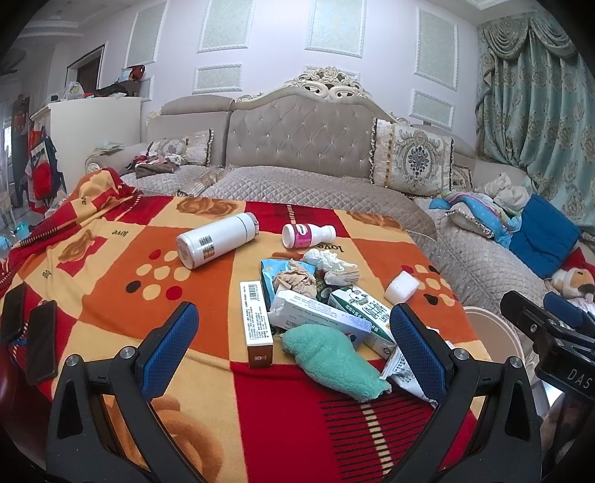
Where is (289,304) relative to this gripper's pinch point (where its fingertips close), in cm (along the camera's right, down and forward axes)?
(-0.5, 3.6, 12.7)

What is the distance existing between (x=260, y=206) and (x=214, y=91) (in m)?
1.669

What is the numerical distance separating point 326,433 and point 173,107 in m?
2.278

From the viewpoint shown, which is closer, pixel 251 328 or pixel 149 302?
pixel 251 328

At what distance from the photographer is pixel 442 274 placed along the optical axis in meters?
1.092

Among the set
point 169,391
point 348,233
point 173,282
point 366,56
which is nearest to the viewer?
point 169,391

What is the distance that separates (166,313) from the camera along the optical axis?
11.03 inches

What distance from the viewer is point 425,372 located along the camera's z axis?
2.66 inches

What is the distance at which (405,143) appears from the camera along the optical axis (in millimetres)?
1374

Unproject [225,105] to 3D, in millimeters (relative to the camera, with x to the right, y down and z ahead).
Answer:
(-565, -1131, 1578)

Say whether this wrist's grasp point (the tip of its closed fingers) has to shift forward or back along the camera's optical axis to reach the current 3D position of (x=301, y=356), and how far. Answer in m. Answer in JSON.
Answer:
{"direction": "forward", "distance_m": 0.089}

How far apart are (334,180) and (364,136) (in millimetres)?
453

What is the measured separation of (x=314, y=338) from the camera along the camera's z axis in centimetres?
22.5

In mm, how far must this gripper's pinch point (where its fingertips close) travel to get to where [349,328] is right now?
149

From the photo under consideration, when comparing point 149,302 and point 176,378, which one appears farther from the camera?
point 149,302

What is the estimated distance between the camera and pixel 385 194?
4.271 feet

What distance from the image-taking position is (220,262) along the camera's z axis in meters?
0.405

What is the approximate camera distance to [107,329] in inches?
8.86

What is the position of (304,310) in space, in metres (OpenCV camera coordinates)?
(0.011, 0.077, 0.255)

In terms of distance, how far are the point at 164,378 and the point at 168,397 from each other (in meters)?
0.178

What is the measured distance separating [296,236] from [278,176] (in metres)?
1.019

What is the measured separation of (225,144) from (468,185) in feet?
6.871

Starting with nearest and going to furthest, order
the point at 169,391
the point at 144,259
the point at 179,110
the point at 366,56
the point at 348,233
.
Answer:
the point at 169,391
the point at 144,259
the point at 348,233
the point at 366,56
the point at 179,110

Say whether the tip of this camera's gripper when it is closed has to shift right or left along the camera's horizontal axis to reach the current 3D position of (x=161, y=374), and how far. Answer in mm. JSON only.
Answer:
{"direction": "left", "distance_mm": 50}

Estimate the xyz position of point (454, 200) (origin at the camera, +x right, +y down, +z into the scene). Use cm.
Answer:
(96.1, -25.5, 111.3)

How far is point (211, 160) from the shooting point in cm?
170.0

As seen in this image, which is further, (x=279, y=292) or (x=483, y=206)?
(x=483, y=206)
